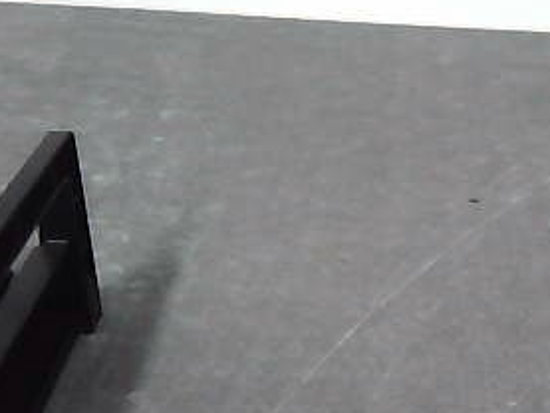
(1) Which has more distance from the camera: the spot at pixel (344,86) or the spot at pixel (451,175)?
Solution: The spot at pixel (344,86).
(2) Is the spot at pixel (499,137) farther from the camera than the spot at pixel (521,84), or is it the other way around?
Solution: The spot at pixel (521,84).
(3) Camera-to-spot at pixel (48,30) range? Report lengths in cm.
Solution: Approximately 67.4cm.
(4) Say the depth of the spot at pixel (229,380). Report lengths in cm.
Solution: Approximately 32.8cm.
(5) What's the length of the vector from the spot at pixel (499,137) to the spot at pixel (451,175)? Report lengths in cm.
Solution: Approximately 6.2cm.
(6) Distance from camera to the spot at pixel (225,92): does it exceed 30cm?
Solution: Yes.
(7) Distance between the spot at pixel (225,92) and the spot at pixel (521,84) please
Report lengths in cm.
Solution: Approximately 19.8cm.
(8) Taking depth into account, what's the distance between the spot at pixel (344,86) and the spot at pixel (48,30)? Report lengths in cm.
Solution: Approximately 22.0cm.
